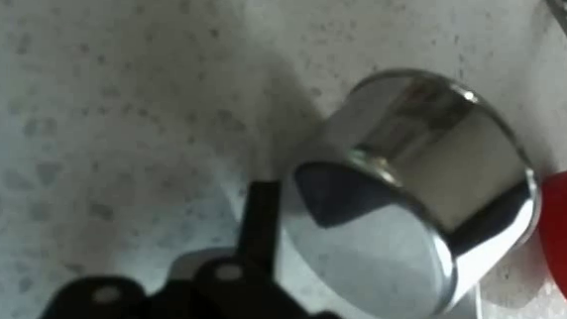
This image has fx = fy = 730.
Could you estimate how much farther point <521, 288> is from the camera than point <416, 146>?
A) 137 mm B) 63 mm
A) 137 mm
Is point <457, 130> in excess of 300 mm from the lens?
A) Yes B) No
B) No
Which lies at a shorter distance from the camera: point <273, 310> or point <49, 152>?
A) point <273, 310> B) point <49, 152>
A) point <273, 310>
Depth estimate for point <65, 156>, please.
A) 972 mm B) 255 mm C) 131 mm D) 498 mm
C) 131 mm
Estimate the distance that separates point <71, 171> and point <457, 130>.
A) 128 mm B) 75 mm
B) 75 mm
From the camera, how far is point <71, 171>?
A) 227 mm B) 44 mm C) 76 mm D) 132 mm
D) 132 mm
